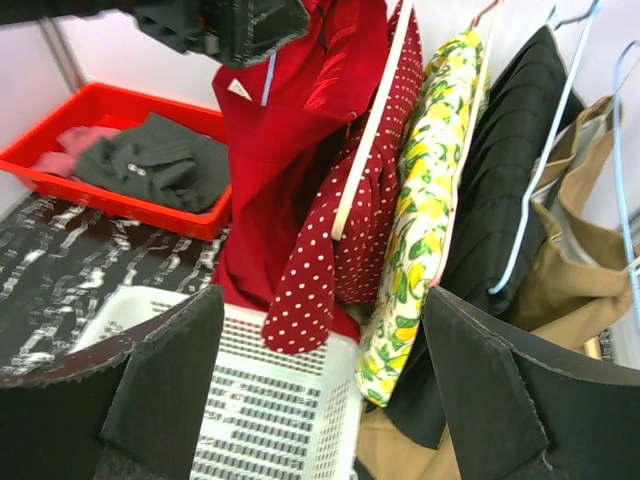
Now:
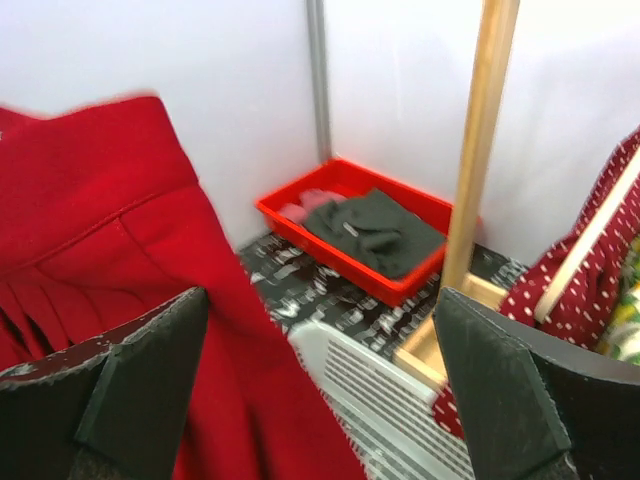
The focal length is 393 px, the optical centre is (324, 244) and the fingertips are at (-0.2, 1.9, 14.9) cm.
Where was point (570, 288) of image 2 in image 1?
[357, 201]
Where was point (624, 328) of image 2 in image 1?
[406, 218]
